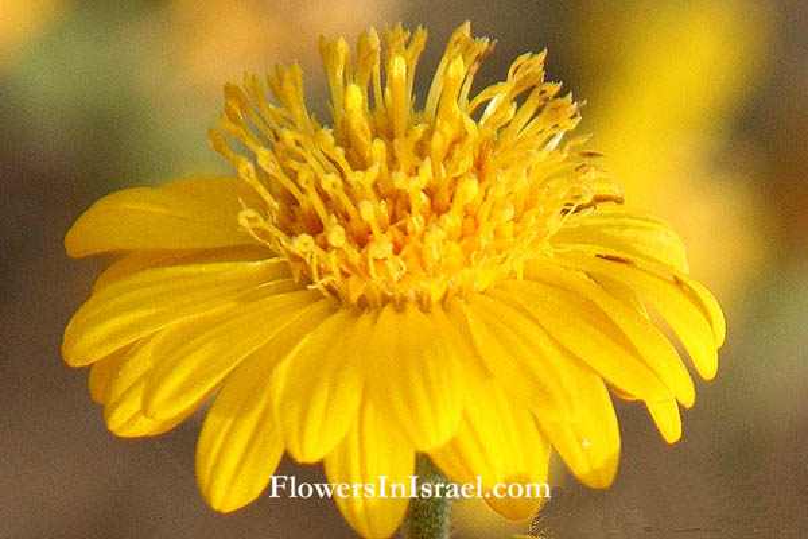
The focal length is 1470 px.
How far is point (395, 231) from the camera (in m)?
0.053
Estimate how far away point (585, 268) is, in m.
0.055
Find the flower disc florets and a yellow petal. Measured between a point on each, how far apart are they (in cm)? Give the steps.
Flower disc florets: pixel (408, 170), depth ≈ 5.4 cm
Yellow petal: pixel (156, 305), depth ≈ 5.3 cm
Offset across the image ≈ 1.0 cm
Depth offset = 5.4 - 5.3 = 0.1 cm
Distance = √(offset across the image² + depth offset²) = √(1.0² + 0.1²) = 1.0 cm
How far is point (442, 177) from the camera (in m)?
0.054
